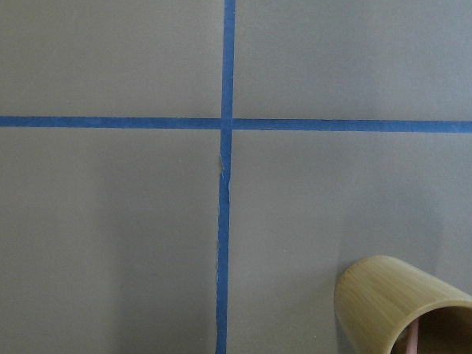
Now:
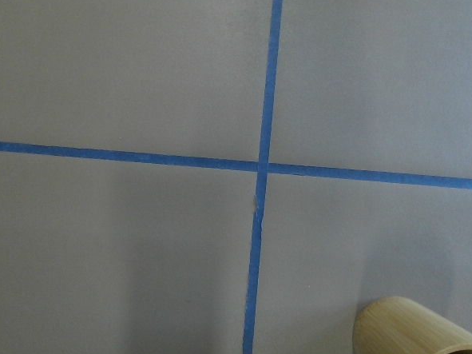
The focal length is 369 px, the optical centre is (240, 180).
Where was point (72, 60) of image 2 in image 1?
[7, 18]
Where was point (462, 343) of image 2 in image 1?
[442, 299]
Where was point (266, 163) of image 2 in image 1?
[230, 119]
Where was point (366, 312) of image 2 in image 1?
[347, 273]
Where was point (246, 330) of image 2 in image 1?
[219, 301]
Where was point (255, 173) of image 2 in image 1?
[218, 131]
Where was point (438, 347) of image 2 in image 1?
[416, 305]
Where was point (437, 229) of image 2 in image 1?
[421, 180]
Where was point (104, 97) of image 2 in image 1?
[46, 57]
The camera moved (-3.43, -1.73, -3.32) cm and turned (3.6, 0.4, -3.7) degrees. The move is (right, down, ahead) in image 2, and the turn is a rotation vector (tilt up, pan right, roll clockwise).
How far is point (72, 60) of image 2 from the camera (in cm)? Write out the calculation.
Match in image 1: (7, 18)
Lens distortion: small
Without the rotation = (7, 18) rotated by (-3.6, -0.4, 3.7) degrees = (20, 30)
Shift in x = 20 - 72 = -52 px
Pixels from centre = 20 - 240 = -220 px
Depth = (focal length * move right - pixels from centre * move ahead) / shift = (369 * (-3.43) - (-220) * (-3.32)) / (-52) = (-1265.67 - 730.4) / (-52) = -1996.07 / (-52) = 38.4 cm
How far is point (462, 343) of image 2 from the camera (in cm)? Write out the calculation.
Match in image 1: (442, 299)
Lens distortion: small
Without the rotation = (442, 299) rotated by (-3.6, -0.4, 3.7) degrees = (434, 338)
Shift in x = 434 - 462 = -28 px
Pixels from centre = 434 - 240 = 194 px
Depth = (focal length * move right - pixels from centre * move ahead) / shift = (369 * (-3.43) - 194 * (-3.32)) / (-28) = (-1265.67 - (-644.08)) / (-28) = -621.59 / (-28) = 22.2 cm
